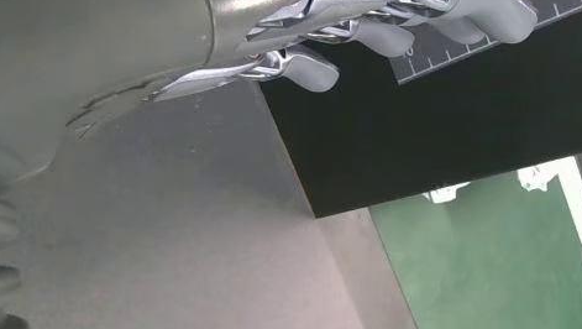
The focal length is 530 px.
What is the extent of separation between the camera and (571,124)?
168 mm

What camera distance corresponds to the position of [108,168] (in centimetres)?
21.9

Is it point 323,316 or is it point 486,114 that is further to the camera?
point 323,316

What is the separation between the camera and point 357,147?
9.52 inches

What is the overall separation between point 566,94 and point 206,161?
0.153m

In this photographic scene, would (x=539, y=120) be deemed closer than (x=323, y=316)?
Yes

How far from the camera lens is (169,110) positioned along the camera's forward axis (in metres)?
0.242

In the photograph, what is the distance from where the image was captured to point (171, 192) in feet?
0.765

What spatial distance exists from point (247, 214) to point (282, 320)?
0.174 feet

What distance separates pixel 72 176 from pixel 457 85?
14.6 centimetres

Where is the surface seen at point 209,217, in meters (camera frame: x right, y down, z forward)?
(-0.035, 0.023, 0.242)

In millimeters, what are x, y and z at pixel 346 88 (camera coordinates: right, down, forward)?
(25, -33, 234)

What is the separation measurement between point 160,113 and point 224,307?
87mm

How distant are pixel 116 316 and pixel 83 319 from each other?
0.038ft

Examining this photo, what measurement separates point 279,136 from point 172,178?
0.209ft

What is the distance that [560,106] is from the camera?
0.554 ft

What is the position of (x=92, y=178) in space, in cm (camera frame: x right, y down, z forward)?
(-7.3, 0.6, 21.5)

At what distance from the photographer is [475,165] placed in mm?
200

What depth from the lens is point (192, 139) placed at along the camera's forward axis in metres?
0.246

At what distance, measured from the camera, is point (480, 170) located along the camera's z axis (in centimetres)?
19.9
